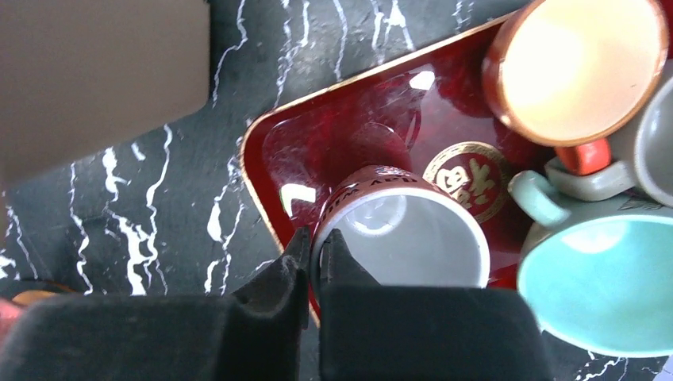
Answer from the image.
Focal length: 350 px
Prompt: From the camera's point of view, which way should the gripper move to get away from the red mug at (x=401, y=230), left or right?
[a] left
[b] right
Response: [a]

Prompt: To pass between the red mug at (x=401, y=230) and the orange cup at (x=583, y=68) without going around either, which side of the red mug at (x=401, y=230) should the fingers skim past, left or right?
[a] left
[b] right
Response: [b]

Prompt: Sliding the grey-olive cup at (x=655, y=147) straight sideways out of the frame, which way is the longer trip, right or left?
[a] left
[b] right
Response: [a]

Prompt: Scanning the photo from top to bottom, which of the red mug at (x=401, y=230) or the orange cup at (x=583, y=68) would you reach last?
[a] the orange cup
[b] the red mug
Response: [b]

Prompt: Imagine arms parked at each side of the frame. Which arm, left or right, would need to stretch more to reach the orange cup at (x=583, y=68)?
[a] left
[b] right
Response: [a]

